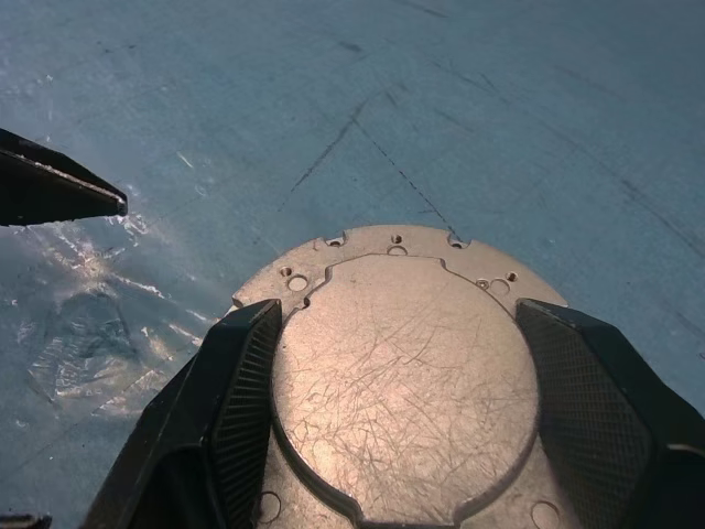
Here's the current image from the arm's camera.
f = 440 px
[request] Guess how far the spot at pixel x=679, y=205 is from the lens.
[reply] 19.2 cm
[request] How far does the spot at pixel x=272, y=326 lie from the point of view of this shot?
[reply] 9.6 cm
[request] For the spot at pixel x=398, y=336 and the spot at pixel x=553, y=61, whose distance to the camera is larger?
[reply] the spot at pixel x=553, y=61
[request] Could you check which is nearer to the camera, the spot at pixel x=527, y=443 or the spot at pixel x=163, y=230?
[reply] the spot at pixel x=527, y=443
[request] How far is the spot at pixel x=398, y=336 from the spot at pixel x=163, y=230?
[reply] 10.1 cm
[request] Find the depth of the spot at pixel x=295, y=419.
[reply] 8.4 cm
